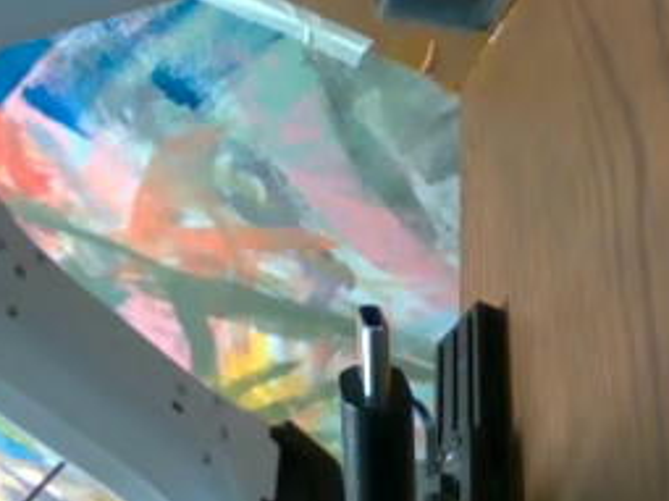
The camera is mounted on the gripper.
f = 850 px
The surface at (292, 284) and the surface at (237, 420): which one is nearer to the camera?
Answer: The surface at (237, 420).
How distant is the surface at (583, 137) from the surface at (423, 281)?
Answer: 56.8 cm.
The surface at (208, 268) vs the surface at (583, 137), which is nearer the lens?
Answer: The surface at (583, 137).
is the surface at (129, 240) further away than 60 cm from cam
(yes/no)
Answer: Yes.
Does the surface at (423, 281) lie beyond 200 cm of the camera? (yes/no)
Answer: No.
